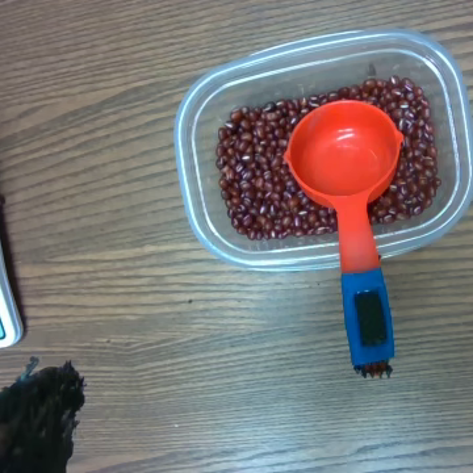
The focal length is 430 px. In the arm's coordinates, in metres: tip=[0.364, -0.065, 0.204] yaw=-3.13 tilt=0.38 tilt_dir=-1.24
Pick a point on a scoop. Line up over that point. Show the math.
Scoop: at (344, 143)
Where the gripper would land: (329, 262)
Error right in the image ~ 0.011 m
Error up in the image ~ 0.079 m
Image right, in the arm's axes = (cos(yaw), sin(yaw)) = (cos(-3.13), sin(-3.13)) = (-1.000, -0.012)
Image up, in the arm's axes = (-sin(yaw), cos(yaw)) = (0.012, -1.000)
Move = error right * image right + error up * image up = 0.011 * (-1.000, -0.012) + 0.079 * (0.012, -1.000) = (-0.010, -0.079) m
Goal = tip + move = (0.364, -0.065) + (-0.010, -0.079) = (0.354, -0.144) m
Length of the move = sqrt((-0.010)**2 + (-0.079)**2) = 0.080 m
Lined up to begin with (within 0.02 m)? 0.080 >= 0.02, so no
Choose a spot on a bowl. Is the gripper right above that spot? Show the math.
Bowl: at (325, 63)
Where the gripper would land: (329, 262)
Error right in the image ~ -0.001 m
Error up in the image ~ 0.118 m
Image right, in the arm's axes = (cos(yaw), sin(yaw)) = (cos(-3.13), sin(-3.13)) = (-1.000, -0.012)
Image up, in the arm's axes = (-sin(yaw), cos(yaw)) = (0.012, -1.000)
Move = error right * image right + error up * image up = -0.001 * (-1.000, -0.012) + 0.118 * (0.012, -1.000) = (0.002, -0.118) m
Goal = tip + move = (0.364, -0.065) + (0.002, -0.118) = (0.366, -0.183) m
Length of the move = sqrt(0.002**2 + (-0.118)**2) = 0.118 m
Lined up (within 0.02 m)? 0.118 >= 0.02, so no
